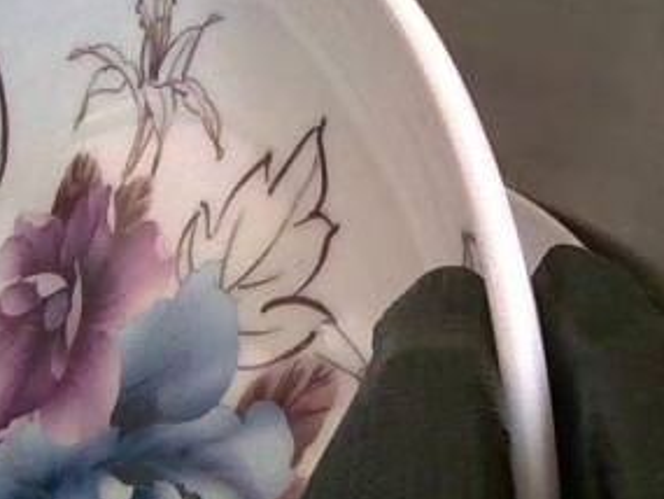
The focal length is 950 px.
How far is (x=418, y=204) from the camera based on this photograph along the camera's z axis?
4.32 inches

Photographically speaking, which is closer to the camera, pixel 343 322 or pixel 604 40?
pixel 343 322

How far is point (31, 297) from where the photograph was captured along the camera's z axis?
16.5 centimetres

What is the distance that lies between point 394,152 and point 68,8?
0.077m

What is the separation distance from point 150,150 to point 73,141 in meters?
0.020

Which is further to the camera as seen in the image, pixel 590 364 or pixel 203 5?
pixel 203 5

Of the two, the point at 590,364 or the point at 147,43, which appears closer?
the point at 590,364

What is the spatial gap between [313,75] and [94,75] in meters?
0.054

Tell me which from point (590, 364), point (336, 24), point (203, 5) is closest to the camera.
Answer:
point (590, 364)

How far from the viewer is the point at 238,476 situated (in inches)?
4.84

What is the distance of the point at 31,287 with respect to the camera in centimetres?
16.6

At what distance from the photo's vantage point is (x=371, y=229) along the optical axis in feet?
0.396

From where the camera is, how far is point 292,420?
0.401 ft

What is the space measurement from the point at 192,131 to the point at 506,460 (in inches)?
3.90

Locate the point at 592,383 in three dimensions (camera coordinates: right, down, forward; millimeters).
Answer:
(19, 10, 68)

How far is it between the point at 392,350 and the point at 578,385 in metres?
0.015

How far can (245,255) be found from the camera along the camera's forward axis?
0.139 m

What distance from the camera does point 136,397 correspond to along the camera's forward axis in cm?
14.0

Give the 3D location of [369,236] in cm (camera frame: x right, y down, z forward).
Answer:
(0.5, -0.2, 12.1)

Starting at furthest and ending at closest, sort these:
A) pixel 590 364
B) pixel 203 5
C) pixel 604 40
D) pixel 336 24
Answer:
pixel 604 40
pixel 203 5
pixel 336 24
pixel 590 364

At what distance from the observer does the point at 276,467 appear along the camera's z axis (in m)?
0.120

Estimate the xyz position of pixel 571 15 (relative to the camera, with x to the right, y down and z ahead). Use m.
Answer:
(0.074, -0.073, 0.285)

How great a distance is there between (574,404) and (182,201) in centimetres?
9.3
